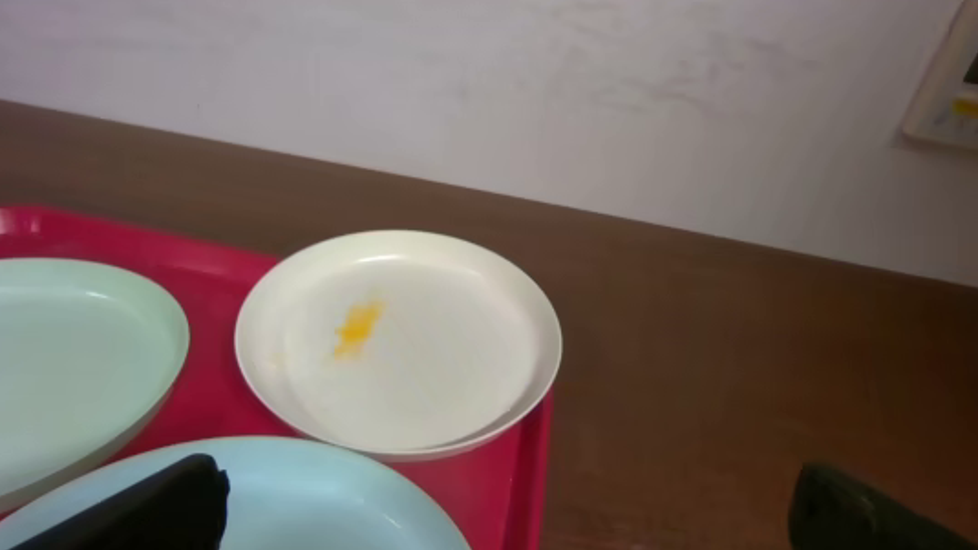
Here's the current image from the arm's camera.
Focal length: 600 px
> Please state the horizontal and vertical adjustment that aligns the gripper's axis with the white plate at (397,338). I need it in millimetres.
left 68 millimetres and down 119 millimetres
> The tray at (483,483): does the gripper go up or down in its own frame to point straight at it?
down
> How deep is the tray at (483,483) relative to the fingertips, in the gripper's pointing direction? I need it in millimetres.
152 millimetres
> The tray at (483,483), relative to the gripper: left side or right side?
left
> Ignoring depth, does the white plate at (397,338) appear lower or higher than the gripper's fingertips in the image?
higher
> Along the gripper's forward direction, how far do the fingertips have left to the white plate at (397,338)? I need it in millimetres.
242 millimetres
